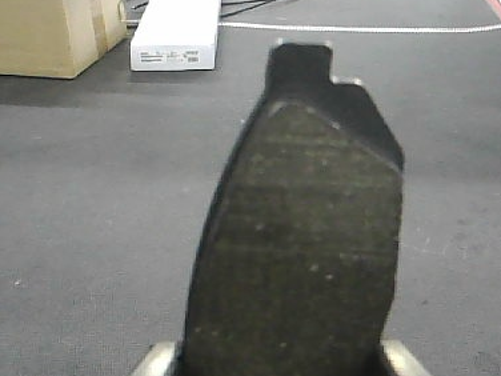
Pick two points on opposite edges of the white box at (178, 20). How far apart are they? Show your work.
True size ≈ 13.6 cm
Edges: (141, 20), (217, 20)
Size in pixels = 217 − 141 = 76 px
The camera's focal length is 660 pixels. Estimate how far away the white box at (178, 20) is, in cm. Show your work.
Depth = focal length × true size ÷ size in pixels = 660 × 13.6 ÷ 76 = 118.1 cm
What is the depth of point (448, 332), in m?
0.549
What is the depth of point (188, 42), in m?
1.094
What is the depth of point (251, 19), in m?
1.378
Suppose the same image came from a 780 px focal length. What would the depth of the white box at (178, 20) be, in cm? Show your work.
Depth = focal length × true size ÷ size in pixels = 780 × 13.6 ÷ 76 = 139.6 cm
